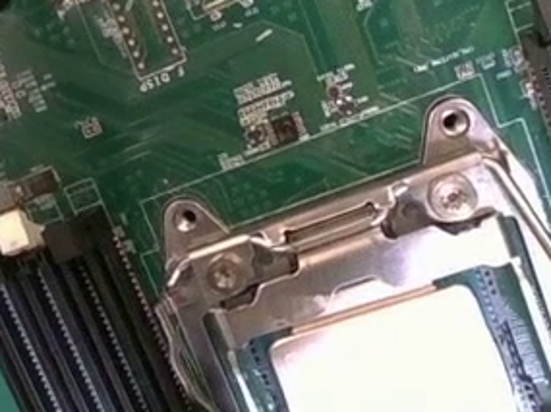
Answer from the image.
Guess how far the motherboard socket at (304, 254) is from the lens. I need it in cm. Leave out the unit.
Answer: 15.5
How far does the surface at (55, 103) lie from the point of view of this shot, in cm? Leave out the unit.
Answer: 15.7
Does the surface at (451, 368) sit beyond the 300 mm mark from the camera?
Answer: no
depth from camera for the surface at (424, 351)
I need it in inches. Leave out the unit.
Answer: 6.2
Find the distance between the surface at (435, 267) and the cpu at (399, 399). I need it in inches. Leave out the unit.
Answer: 1.1
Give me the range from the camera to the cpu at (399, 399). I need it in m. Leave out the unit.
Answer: 0.159
